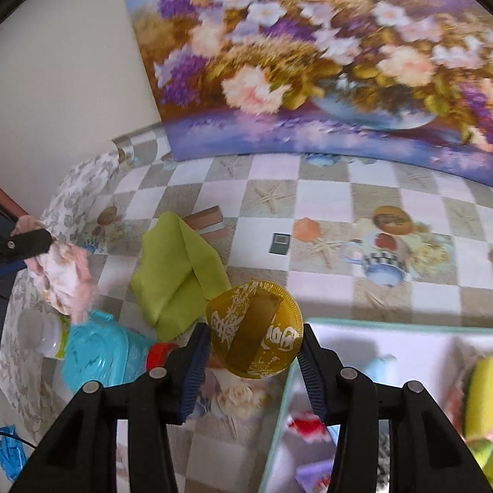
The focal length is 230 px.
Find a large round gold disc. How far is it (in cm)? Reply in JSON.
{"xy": [255, 329], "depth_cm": 10.7}
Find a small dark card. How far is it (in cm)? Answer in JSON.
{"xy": [279, 244], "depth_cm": 24.7}
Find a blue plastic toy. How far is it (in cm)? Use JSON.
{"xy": [102, 357], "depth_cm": 14.6}
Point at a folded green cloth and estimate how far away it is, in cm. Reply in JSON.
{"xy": [180, 277], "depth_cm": 24.7}
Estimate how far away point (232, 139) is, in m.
0.30
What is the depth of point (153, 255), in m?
0.27
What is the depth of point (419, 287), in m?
0.19
